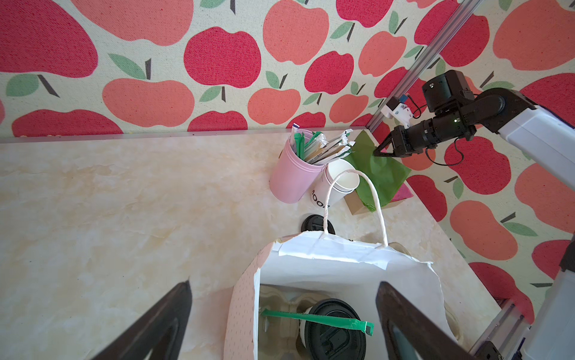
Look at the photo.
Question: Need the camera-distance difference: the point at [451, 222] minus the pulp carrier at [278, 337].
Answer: 390 millimeters

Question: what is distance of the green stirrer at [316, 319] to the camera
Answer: 269 millimeters

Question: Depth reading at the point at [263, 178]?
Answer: 569 millimeters

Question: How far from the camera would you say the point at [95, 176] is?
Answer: 424 millimeters

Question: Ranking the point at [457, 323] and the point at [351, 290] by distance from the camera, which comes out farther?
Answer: the point at [457, 323]

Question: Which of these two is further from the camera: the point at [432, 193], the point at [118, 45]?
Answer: the point at [432, 193]

